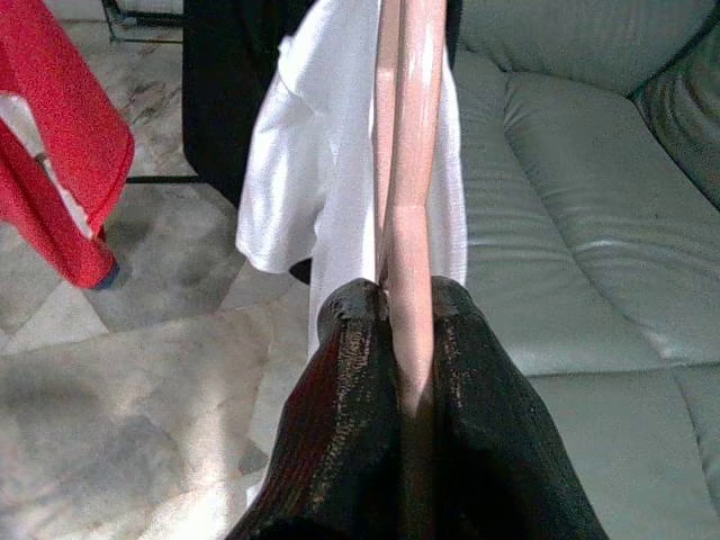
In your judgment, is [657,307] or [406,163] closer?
[406,163]

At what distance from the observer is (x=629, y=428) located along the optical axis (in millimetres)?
441

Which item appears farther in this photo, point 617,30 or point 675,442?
point 617,30

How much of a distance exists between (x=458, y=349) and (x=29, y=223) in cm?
61.4

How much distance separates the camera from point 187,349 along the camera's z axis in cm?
82.1

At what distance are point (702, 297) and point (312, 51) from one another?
57.0 centimetres

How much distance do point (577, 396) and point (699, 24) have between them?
81.2cm

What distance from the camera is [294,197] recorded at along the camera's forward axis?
0.43m

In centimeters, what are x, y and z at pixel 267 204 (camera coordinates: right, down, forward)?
(-9.2, -5.6, 43.6)

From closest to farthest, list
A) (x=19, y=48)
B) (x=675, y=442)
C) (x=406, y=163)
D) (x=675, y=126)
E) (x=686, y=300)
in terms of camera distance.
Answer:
1. (x=406, y=163)
2. (x=19, y=48)
3. (x=675, y=442)
4. (x=686, y=300)
5. (x=675, y=126)

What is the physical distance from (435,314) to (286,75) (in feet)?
0.96

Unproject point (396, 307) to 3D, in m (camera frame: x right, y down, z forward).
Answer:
(0.005, 0.007, 0.071)

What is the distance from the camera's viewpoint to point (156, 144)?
1.16 m

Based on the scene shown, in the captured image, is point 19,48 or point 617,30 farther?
point 617,30

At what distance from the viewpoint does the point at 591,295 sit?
1.785 feet

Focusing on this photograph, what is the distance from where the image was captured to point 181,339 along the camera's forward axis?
2.729 feet

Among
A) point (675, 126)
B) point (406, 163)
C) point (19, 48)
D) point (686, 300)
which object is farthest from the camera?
point (675, 126)

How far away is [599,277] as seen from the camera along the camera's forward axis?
1.876 feet

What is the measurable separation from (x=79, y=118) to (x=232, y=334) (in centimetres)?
51.6

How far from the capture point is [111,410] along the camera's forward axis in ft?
2.42

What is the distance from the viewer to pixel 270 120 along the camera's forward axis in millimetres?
364

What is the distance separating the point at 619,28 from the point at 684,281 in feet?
1.67

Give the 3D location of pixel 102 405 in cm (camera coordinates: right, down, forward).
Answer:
(-42.5, 23.3, 73.9)
